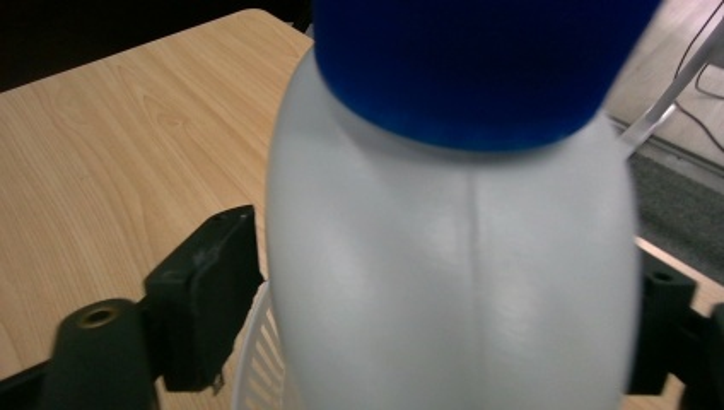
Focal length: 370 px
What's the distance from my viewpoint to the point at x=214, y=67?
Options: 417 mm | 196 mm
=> 417 mm
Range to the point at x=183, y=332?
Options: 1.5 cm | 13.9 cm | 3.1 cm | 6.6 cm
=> 6.6 cm
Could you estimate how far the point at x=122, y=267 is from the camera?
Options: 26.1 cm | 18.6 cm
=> 26.1 cm
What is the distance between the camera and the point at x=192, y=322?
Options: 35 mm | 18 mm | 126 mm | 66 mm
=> 66 mm
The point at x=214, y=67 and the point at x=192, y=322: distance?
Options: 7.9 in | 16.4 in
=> 16.4 in
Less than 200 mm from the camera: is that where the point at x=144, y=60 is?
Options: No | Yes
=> No
